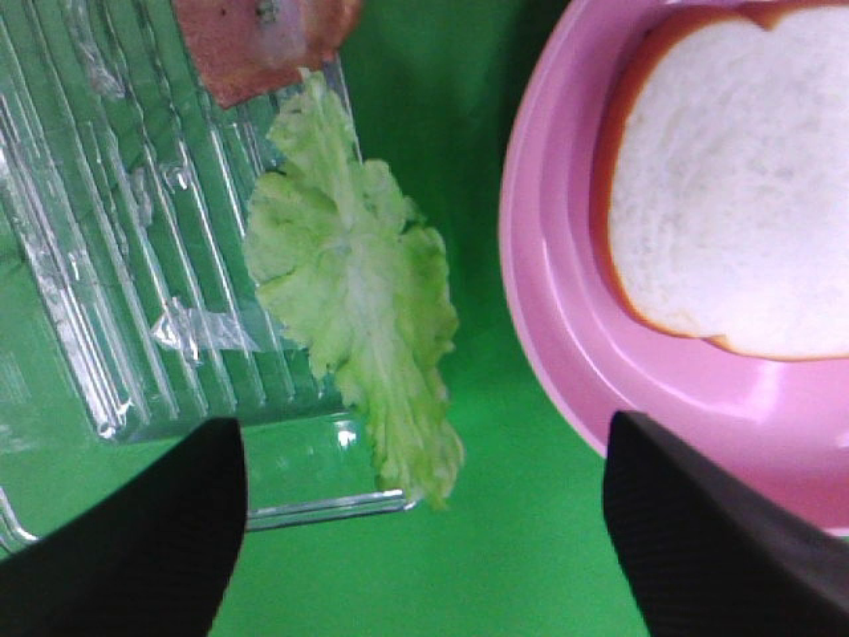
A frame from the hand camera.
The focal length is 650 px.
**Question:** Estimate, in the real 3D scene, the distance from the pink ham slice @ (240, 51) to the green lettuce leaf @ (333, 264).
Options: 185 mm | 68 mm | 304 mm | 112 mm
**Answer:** 68 mm

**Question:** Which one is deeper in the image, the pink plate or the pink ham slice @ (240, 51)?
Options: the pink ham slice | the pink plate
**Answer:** the pink plate

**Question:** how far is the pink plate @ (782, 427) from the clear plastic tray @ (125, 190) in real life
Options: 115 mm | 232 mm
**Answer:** 232 mm

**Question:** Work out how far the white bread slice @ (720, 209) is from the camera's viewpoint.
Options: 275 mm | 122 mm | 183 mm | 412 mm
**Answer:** 183 mm

